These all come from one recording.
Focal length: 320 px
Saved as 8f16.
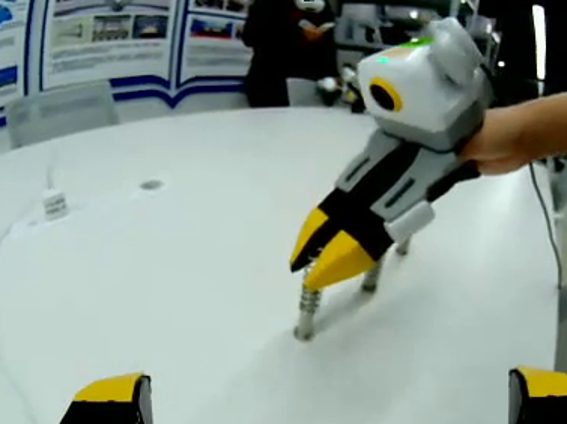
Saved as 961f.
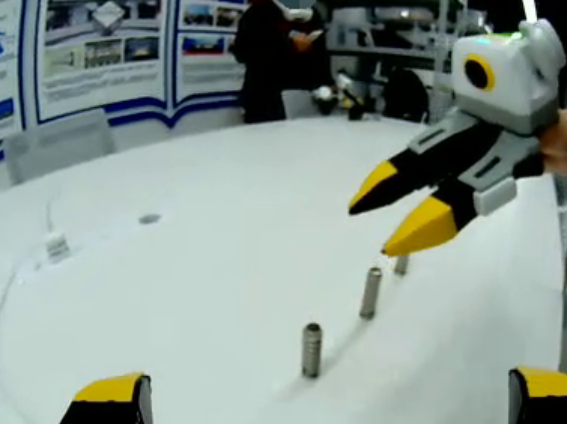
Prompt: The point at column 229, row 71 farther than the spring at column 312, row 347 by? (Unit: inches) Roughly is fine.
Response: 86 inches

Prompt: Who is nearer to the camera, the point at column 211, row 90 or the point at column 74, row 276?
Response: The point at column 74, row 276

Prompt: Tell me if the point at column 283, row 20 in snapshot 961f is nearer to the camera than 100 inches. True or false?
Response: True

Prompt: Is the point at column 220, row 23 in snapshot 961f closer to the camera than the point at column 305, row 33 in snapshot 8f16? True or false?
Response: False

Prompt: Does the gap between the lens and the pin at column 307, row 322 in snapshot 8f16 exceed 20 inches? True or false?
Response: False

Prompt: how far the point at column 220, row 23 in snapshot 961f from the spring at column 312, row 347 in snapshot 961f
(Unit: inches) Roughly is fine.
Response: 101 inches

